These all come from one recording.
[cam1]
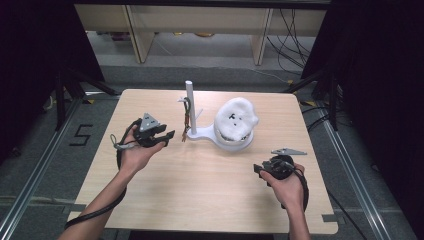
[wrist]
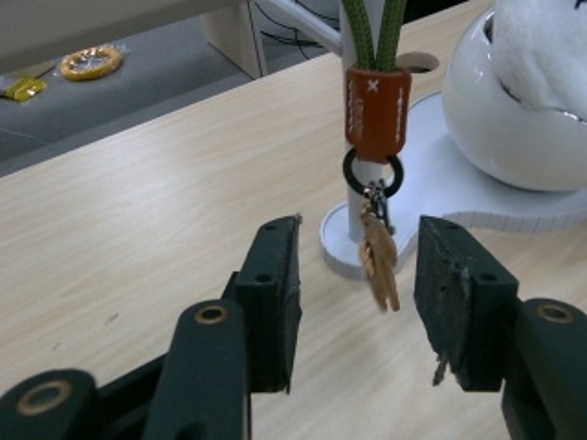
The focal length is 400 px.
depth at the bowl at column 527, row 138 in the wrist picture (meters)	0.21
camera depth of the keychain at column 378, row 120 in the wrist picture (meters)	0.16
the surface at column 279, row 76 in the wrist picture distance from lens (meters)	0.44
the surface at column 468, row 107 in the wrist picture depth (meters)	0.23
